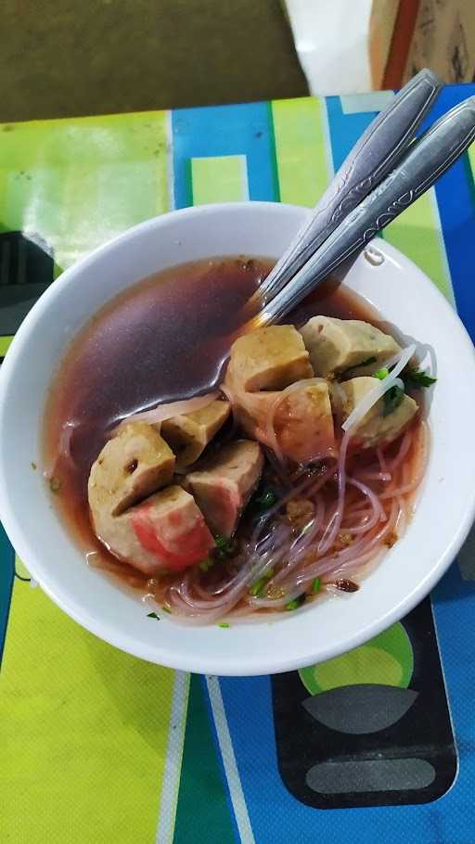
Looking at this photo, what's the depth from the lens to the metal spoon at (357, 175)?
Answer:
The distance from the camera to the metal spoon at (357, 175) is 361 mm.
